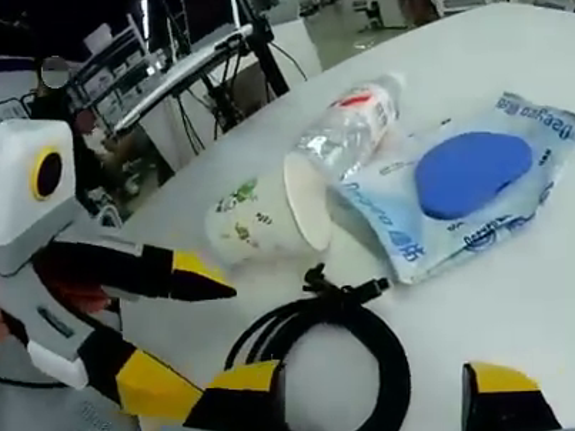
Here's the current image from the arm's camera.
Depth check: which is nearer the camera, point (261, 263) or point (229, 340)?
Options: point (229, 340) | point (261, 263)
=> point (229, 340)
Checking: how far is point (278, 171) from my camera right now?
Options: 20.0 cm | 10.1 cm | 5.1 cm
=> 20.0 cm
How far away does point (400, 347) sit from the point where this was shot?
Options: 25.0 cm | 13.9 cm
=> 13.9 cm
